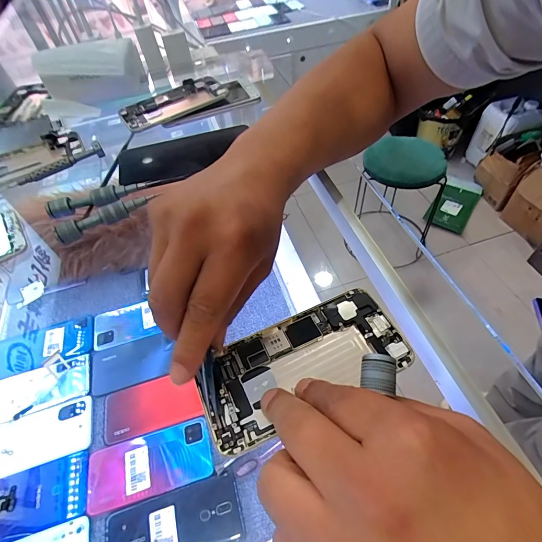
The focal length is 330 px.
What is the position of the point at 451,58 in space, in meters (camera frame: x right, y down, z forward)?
(0.152, -0.179, 0.280)

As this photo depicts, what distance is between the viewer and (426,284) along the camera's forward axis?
1.353 m

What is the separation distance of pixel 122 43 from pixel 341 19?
147.4 centimetres

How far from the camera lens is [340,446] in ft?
0.441

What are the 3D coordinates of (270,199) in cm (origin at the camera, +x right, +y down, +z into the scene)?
(-0.1, -4.8, 22.0)

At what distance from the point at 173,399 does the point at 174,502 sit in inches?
4.91

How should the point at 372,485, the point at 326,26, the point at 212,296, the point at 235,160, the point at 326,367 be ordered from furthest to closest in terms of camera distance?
the point at 326,26 → the point at 235,160 → the point at 326,367 → the point at 212,296 → the point at 372,485

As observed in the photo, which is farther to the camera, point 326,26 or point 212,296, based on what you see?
point 326,26

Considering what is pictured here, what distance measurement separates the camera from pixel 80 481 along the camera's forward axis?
16.95 inches

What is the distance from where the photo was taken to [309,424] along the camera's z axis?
0.148 meters

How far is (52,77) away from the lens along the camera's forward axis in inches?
17.50

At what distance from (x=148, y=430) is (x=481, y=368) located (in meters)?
1.027

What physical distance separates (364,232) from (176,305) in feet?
0.609

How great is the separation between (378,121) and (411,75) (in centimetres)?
5.2

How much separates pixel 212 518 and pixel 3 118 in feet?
1.954

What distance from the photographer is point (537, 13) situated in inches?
9.02

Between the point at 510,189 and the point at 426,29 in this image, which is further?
the point at 510,189

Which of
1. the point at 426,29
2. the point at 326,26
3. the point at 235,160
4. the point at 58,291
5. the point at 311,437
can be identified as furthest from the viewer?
the point at 326,26

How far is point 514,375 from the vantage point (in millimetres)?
913

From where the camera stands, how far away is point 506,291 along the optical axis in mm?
1253

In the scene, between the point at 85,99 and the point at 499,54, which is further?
the point at 85,99

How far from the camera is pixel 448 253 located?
1.379 meters

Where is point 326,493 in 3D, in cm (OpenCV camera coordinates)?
(2.1, 8.4, 12.6)
